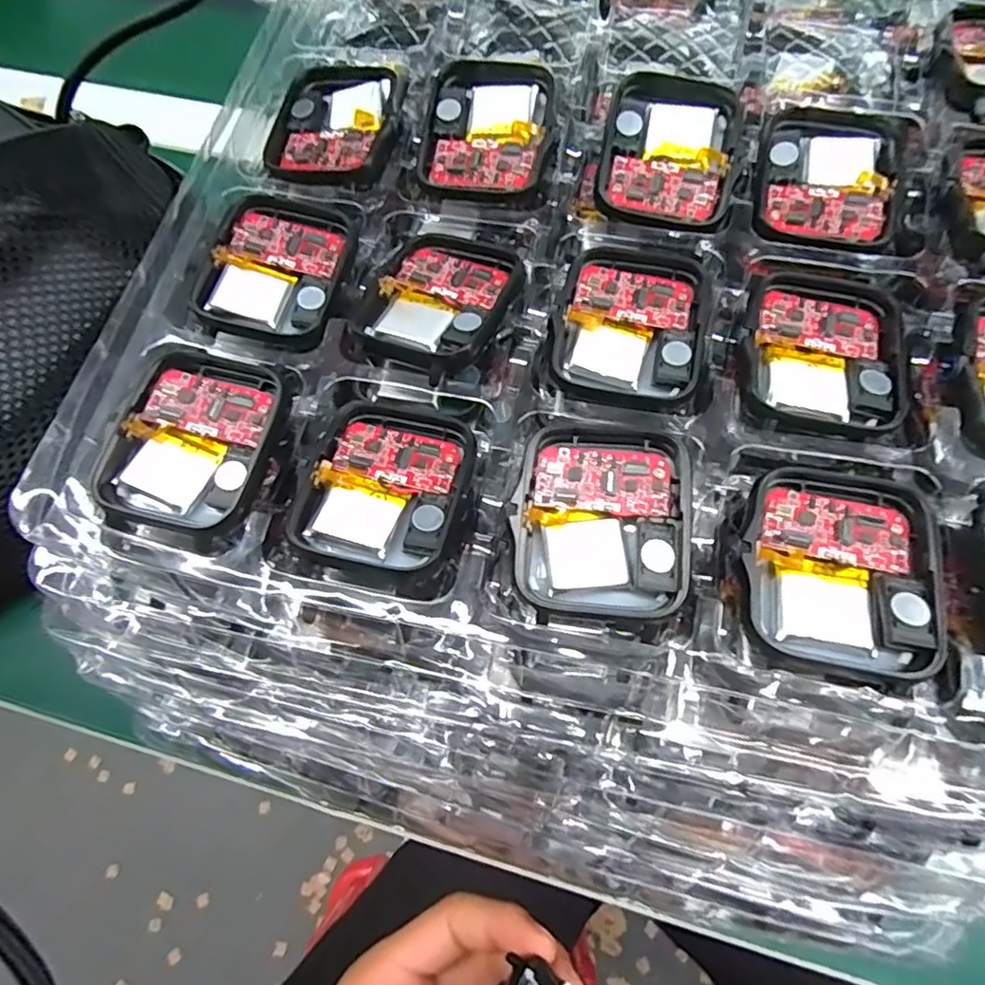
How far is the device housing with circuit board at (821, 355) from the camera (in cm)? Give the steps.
Opposite edges: (738, 356), (904, 355)
Actual span ≈ 4.1 cm
Span in pixels = √((904 - 738)² + (356 - 355)²) = 166 px
Focal length ≈ 580 px
Distance from the camera = focal length × actual span / span in pixels = 580 × 4.1 / 166 = 14.3 cm
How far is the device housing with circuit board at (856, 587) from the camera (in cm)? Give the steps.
Opposite edges: (842, 475), (842, 670)
Actual span ≈ 4.1 cm
Span in pixels = 670 - 475 = 195 px
Distance from the camera = focal length × actual span / span in pixels = 580 × 4.1 / 195 = 12.2 cm
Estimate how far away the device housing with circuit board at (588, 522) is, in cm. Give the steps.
Opposite edges: (598, 425), (598, 617)
Actual span ≈ 4.3 cm
Span in pixels = 617 - 425 = 192 px
Distance from the camera = focal length × actual span / span in pixels = 580 × 4.3 / 192 = 13.0 cm
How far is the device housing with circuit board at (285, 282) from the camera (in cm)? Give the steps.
Opposite edges: (301, 202), (259, 339)
Actual span ≈ 4.0 cm
Span in pixels = √((301 - 259)² + (339 - 202)²) = 143 px
Distance from the camera = focal length × actual span / span in pixels = 580 × 4.0 / 143 = 16.2 cm
